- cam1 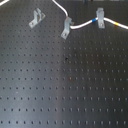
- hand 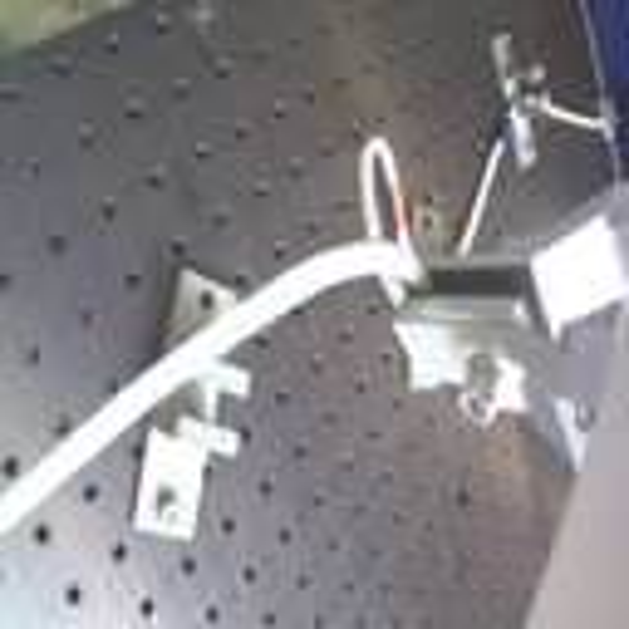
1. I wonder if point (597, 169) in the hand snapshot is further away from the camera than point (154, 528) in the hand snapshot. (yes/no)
yes
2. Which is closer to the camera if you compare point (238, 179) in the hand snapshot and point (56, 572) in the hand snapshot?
point (56, 572) in the hand snapshot
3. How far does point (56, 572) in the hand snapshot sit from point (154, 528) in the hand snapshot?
45 millimeters
